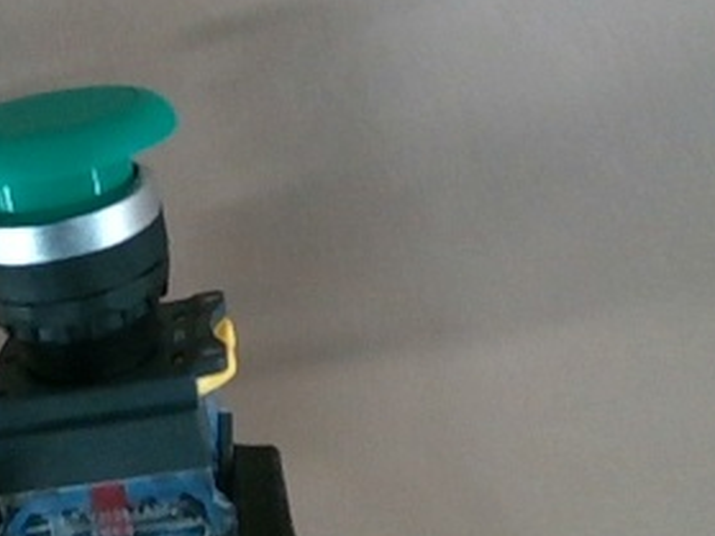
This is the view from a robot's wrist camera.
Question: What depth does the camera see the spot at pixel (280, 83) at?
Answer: 19.4 centimeters

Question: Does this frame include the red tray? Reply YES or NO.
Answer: NO

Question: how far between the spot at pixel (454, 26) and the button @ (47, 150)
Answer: 9.5 centimeters

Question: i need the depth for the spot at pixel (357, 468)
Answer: 22.7 centimeters

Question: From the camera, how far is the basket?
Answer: I can't tell, because I don't see any basket.

